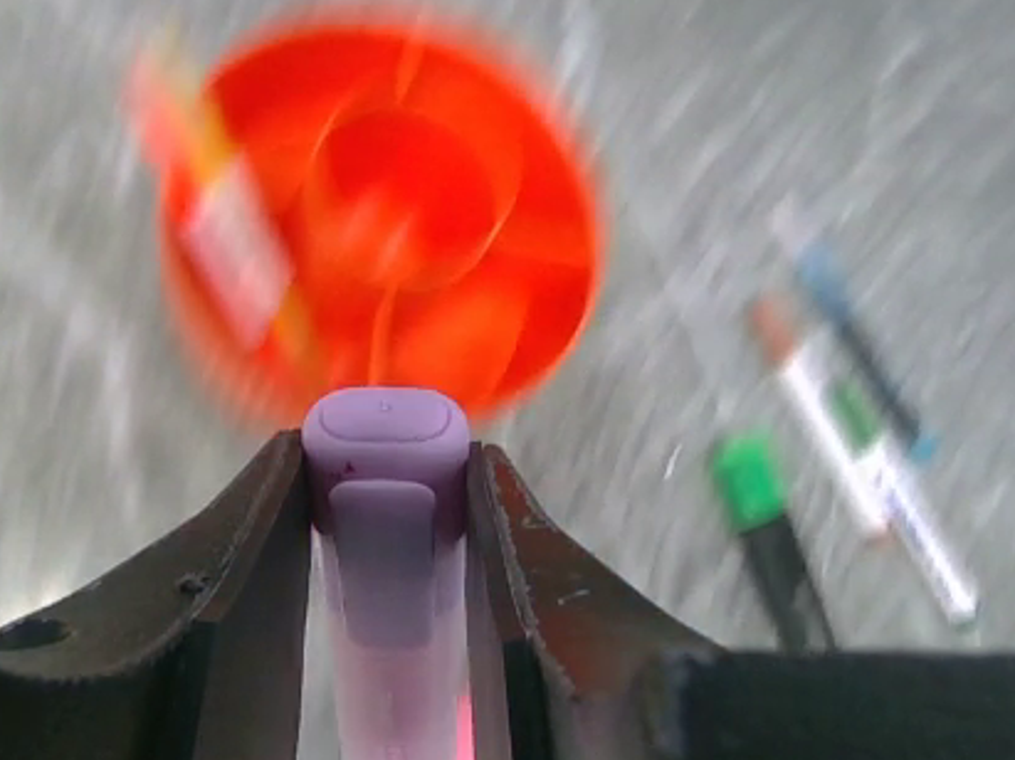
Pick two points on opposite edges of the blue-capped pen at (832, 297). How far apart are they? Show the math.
True span ≈ 14.1 cm
Edges: (783, 206), (921, 462)
Span in pixels = √((921 - 783)² + (462 - 206)²) = 291 px
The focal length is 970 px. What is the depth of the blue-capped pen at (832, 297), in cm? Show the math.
Depth = focal length × true span / span in pixels = 970 × 14.1 / 291 = 47.0 cm
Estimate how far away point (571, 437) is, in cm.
41.8
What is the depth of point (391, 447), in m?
0.13
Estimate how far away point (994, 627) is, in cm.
45.0
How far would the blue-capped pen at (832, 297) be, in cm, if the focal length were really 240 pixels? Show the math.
Depth = focal length × true span / span in pixels = 240 × 14.1 / 291 = 11.6 cm
